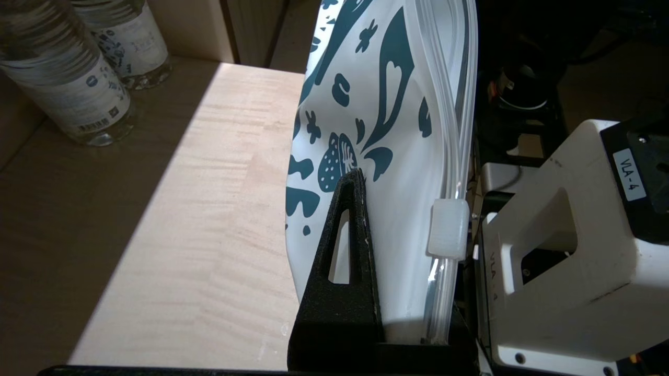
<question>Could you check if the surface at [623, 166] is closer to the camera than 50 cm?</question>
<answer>Yep</answer>
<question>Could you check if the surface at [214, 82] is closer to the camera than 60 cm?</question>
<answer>Yep</answer>
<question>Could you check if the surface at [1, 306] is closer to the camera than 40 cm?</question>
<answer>Yep</answer>
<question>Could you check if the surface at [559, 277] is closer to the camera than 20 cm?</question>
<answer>Nope</answer>
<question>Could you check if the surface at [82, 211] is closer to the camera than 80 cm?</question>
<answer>Yep</answer>
